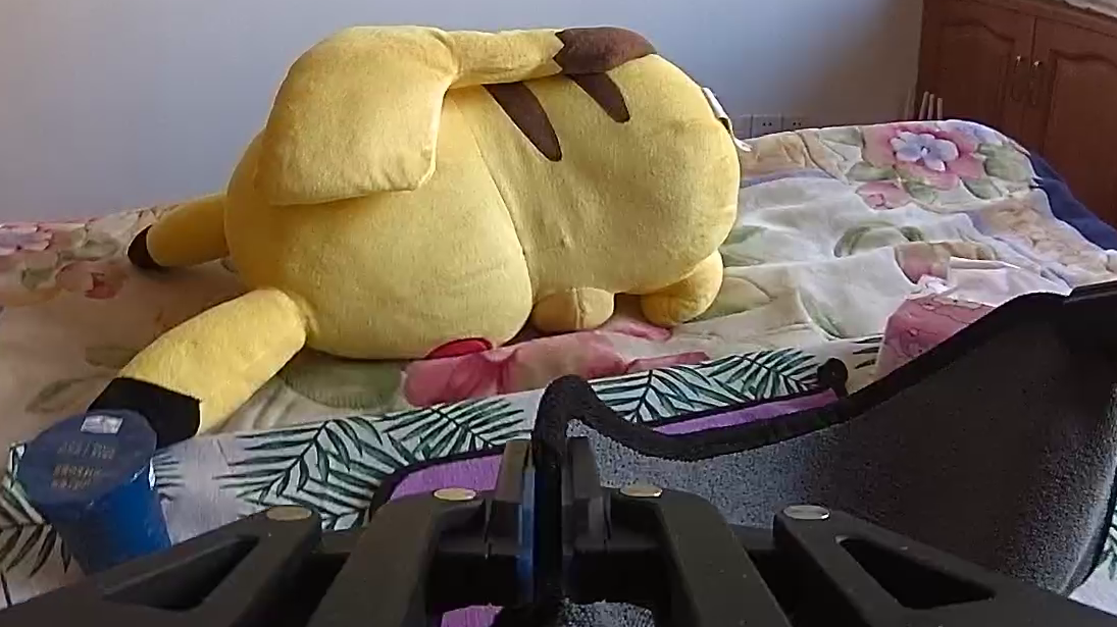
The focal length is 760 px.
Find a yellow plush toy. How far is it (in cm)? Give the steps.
Position in the image: (430, 189)
Edges: (356, 29), (431, 349)
Apparent span = √((431 − 356)² + (349 − 29)²) = 329 px
Actual span ≈ 22.4 cm
Distance = focal length × actual span ÷ apparent span = 760 × 22.4 ÷ 329 = 51.7 cm
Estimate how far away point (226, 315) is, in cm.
43.6
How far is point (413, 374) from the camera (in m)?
0.496
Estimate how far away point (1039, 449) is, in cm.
20.4
